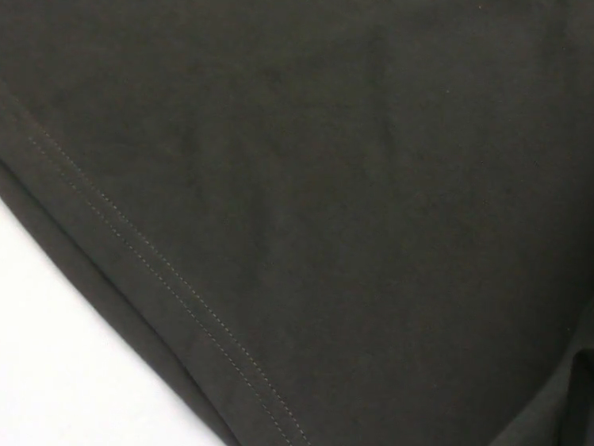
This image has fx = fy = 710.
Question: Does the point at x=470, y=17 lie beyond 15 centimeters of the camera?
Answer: yes

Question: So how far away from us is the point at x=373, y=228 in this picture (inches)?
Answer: 12.0

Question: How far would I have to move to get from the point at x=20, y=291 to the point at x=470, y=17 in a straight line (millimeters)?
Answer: 231

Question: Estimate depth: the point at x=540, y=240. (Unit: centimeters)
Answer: 29.5

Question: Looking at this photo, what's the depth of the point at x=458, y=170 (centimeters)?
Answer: 30.7

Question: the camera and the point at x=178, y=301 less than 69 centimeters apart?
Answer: yes

